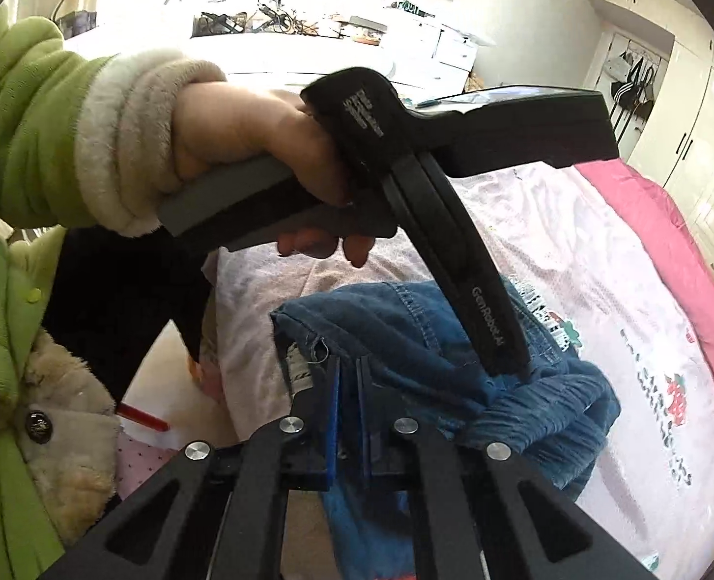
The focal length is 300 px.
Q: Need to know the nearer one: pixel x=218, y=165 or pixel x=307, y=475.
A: pixel x=307, y=475
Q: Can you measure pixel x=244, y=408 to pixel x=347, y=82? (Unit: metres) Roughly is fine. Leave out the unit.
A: 0.21
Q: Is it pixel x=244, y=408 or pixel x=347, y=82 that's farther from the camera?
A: pixel x=244, y=408
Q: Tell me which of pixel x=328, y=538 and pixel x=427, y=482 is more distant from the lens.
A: pixel x=328, y=538
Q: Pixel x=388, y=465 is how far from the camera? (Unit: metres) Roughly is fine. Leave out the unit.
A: 0.07
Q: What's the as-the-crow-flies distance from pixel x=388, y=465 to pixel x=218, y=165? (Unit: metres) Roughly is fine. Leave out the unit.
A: 0.13
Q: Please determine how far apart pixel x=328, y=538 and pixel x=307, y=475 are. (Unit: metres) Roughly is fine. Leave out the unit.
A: 0.11
